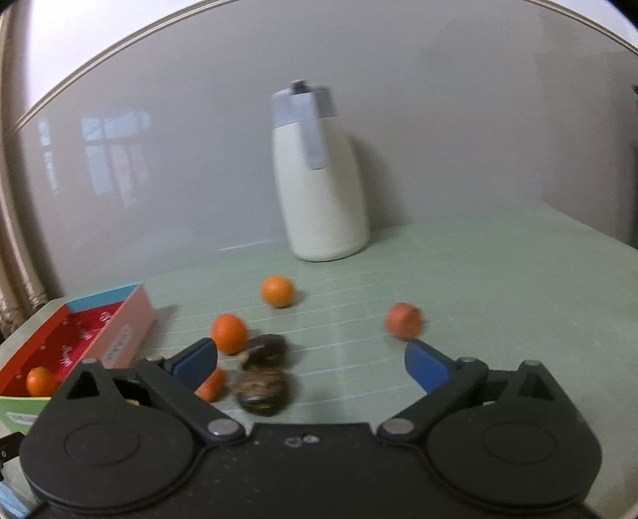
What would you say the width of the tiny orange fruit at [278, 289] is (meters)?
About 0.039 m.
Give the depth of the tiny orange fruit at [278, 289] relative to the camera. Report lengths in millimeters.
About 327 mm.
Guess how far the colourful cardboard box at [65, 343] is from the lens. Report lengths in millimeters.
About 324 mm.
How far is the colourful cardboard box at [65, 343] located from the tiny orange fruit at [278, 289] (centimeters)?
About 34.8 cm.
